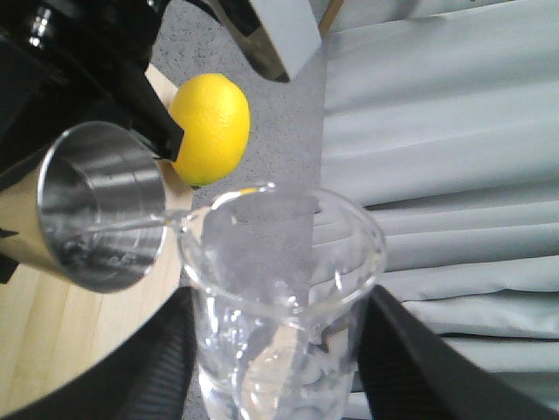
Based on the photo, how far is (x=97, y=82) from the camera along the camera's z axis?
156mm

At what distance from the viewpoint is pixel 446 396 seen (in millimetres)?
68

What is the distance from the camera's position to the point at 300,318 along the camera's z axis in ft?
0.284

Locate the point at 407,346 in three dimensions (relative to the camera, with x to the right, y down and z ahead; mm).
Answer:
(24, 28, 84)

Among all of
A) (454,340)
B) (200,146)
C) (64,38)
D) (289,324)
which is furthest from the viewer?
(454,340)

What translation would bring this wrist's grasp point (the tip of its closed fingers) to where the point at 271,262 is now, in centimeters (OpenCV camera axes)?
(-0.4, -1.4, 0.4)

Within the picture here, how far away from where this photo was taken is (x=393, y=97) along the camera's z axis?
74.7 centimetres

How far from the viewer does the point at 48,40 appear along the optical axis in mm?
133

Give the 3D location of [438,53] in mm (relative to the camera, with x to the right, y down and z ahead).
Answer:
(258, -242, 711)

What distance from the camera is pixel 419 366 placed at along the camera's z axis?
3.05 inches

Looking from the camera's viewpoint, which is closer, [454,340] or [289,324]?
[289,324]

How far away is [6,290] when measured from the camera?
0.710 feet

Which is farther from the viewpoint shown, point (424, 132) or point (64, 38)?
point (424, 132)

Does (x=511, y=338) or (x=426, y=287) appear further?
(x=426, y=287)

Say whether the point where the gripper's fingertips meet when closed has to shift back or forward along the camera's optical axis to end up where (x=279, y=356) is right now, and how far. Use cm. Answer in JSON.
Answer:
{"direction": "back", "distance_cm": 2.1}

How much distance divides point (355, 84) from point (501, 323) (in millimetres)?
462

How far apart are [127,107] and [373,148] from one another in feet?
1.883

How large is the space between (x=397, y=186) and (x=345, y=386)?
569 millimetres

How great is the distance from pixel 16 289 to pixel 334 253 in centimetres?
18.4

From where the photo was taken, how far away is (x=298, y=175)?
0.632m

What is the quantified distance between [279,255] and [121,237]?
0.182 feet

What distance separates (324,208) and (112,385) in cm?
6.5

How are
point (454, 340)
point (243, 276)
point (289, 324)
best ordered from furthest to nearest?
point (454, 340) > point (243, 276) > point (289, 324)

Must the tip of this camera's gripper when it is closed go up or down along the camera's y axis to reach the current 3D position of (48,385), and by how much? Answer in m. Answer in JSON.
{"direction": "down", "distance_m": 0.067}

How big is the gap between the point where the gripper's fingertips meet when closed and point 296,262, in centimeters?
1.6

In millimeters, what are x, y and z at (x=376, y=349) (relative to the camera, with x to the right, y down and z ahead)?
(22, 35, 101)

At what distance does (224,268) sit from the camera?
113 mm
